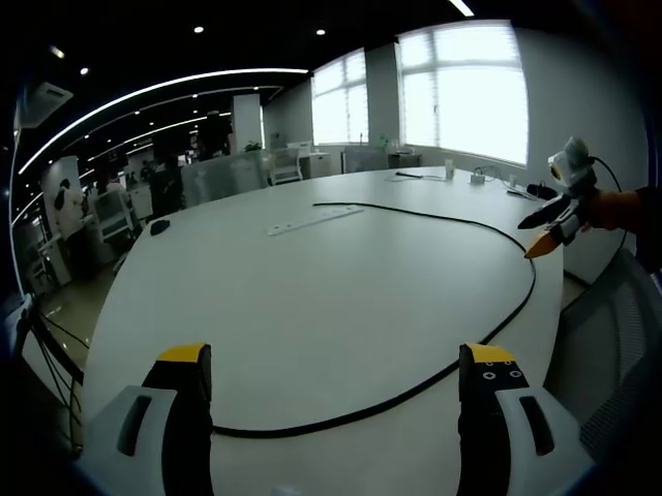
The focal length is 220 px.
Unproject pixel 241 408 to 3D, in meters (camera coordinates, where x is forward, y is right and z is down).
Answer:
(0.156, -0.091, 0.155)

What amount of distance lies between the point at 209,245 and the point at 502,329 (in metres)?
0.61

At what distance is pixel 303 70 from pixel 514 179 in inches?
196.97

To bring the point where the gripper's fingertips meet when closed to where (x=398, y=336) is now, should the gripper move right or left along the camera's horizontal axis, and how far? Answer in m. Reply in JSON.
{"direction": "right", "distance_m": 0.072}

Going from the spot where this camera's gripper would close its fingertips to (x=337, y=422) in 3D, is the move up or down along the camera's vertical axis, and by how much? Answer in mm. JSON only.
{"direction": "down", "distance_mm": 95}

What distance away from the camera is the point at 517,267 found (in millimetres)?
330

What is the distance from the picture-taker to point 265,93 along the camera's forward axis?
5340 millimetres

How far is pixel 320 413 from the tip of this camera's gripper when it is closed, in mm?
103

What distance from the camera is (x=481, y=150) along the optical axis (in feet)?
6.31

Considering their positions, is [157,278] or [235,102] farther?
[235,102]

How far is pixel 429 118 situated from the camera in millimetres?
2364

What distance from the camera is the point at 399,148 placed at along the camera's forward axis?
2867 millimetres

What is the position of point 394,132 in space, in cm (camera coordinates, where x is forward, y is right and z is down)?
(295.3, 92.7, -180.5)

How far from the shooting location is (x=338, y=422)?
149mm

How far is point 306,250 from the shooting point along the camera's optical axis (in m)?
0.44

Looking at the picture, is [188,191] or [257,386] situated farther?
[188,191]

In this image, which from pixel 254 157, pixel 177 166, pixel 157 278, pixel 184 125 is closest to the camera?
pixel 157 278

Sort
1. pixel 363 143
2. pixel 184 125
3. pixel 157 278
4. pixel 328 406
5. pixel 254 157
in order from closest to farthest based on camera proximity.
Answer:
pixel 328 406
pixel 157 278
pixel 254 157
pixel 363 143
pixel 184 125

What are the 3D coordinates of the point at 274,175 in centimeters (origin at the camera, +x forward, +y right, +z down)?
(346.8, -101.9, -126.0)

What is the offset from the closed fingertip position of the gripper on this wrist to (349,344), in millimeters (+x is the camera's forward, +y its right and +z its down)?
(117, 13, 50)

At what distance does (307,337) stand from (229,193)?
100.6cm

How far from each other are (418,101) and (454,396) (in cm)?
331.8

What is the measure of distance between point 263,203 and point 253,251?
1.325ft

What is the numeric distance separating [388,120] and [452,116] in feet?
3.78

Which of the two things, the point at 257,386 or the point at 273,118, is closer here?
the point at 257,386

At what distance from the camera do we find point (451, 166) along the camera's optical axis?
136.0 cm

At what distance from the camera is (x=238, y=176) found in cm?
102.1
